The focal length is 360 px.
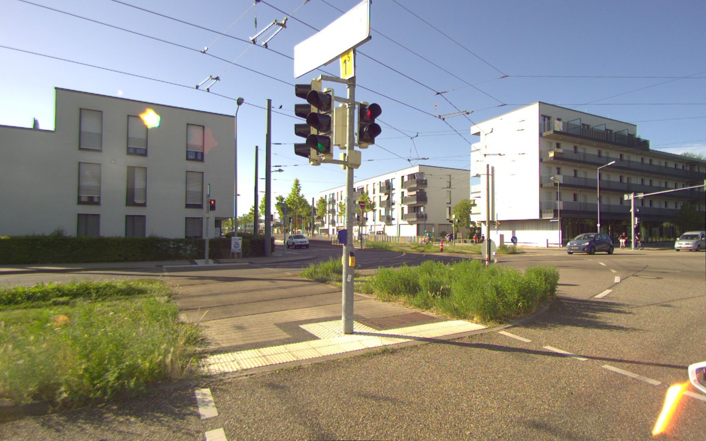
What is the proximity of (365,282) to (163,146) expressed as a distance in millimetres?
19123

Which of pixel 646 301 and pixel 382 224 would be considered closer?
pixel 646 301

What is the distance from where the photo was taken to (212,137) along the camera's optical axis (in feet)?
78.2

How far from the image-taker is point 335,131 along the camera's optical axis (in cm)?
527

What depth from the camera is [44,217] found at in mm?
19461

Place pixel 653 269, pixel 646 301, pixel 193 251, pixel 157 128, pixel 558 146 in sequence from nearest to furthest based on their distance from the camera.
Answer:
pixel 646 301 → pixel 653 269 → pixel 193 251 → pixel 157 128 → pixel 558 146

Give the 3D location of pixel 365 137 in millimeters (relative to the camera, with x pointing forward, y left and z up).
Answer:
(5156, -142, 1170)

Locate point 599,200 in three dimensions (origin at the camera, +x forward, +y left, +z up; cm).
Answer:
(4794, -3233, 285)

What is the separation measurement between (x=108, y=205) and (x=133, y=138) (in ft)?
13.4

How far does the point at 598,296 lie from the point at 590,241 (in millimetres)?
21157

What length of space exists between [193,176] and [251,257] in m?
7.56

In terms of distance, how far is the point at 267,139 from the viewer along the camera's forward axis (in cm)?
2413

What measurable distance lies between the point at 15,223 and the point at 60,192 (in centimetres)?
243

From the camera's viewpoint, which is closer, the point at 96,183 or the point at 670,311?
the point at 670,311

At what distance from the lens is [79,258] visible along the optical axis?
17.2 m

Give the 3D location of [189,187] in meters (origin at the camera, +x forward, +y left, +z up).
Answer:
(23.31, 10.70, 2.22)

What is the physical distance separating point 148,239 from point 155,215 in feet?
13.7

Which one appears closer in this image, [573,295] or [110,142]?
[573,295]

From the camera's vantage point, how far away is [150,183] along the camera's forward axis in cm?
2200

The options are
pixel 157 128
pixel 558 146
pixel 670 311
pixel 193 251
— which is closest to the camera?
pixel 670 311

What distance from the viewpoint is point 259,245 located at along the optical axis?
23819 millimetres

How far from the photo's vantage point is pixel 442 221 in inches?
2661

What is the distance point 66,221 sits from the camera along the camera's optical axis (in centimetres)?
1994
